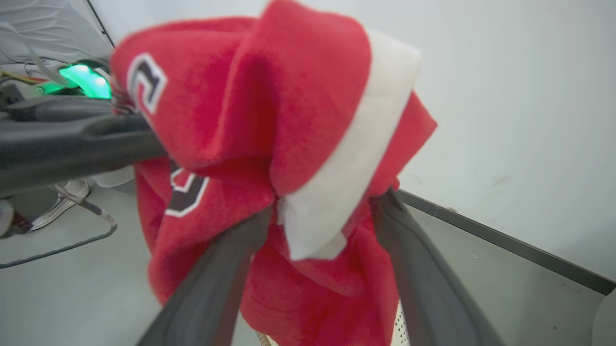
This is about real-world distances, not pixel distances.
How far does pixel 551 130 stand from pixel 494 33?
170 mm

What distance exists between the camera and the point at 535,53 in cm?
31.3

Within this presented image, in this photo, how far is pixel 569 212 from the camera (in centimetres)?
37.7

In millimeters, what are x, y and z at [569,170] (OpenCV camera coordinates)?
(404, 1, 348)

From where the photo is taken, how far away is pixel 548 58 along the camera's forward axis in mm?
306

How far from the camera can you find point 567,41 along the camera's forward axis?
283 millimetres

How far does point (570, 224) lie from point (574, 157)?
0.444ft

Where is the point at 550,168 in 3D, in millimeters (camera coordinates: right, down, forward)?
(391, -2, 367)

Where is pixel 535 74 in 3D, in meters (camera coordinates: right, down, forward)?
(0.325, -0.138, 0.325)

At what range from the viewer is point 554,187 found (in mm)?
376

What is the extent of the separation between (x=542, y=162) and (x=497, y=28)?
22.5cm

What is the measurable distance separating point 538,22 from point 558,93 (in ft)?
0.334

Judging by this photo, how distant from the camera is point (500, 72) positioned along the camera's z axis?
34.9cm

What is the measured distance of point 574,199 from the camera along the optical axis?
14.20 inches

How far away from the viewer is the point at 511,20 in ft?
1.022

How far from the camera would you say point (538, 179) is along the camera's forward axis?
388 mm
